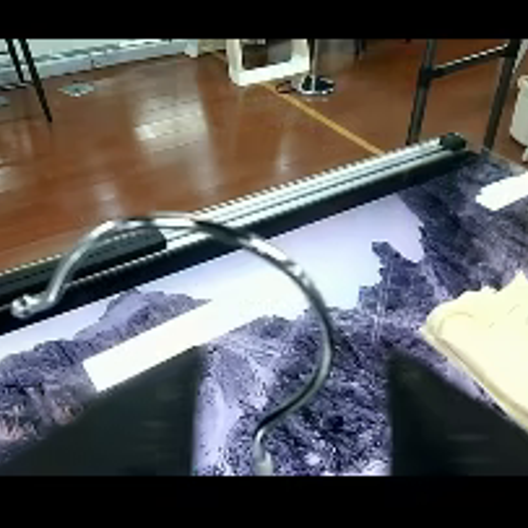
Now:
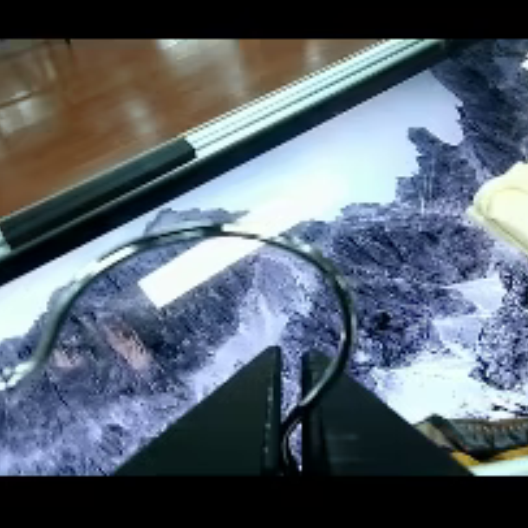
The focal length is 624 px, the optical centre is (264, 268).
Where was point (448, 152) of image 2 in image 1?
[409, 267]
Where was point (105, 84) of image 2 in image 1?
[79, 165]
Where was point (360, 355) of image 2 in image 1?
[312, 456]
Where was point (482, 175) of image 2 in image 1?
[440, 292]
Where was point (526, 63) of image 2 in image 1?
[480, 199]
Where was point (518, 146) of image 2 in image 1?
[474, 270]
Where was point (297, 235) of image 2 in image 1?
[259, 328]
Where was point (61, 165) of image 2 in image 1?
[22, 236]
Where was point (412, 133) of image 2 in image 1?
[376, 246]
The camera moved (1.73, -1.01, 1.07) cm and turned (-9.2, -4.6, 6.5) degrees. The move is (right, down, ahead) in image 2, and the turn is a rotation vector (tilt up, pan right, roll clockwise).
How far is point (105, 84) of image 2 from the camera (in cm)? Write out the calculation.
Match in image 1: (79, 165)
Lens distortion: small
Without the rotation = (79, 165) rotated by (9.2, 4.6, -6.5) degrees = (110, 81)
Disparity in x = 110 − 105 = 5 px, too small to triangulate
Estimated depth ≈ 236.7 cm
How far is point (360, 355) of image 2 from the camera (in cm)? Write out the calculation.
Match in image 1: (312, 456)
Lens distortion: small
Without the rotation = (312, 456) rotated by (9.2, 4.6, -6.5) degrees = (375, 343)
Disparity in x = 375 − 360 = 15 px
Pixels from centre = 375 − 264 = 111 px
Depth = (focal length × move right − pixels from centre × move ahead) ÷ disparity = (624 × 1.73 − 111 × 1.07) ÷ 15 = (1079.52 − 118.77) ÷ 15 = 960.75 ÷ 15 = 64.0 cm
